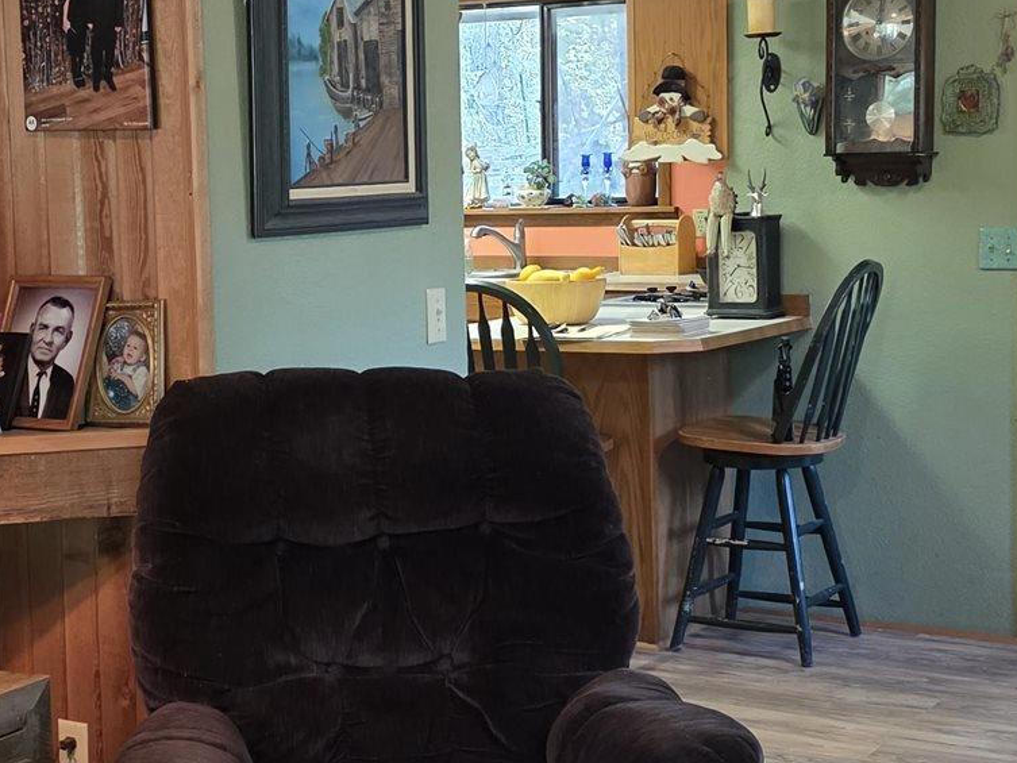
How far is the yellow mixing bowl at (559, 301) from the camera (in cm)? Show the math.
Endpoints: (511, 290), (604, 293)
Physical size ≈ 27.9 cm
Apparent size = √((604 - 511)² + (293 - 290)²) = 93 px
Focal length ≈ 2070 px
Distance = focal length · physical size / apparent size = 2070 · 27.9 / 93 = 621.0 cm
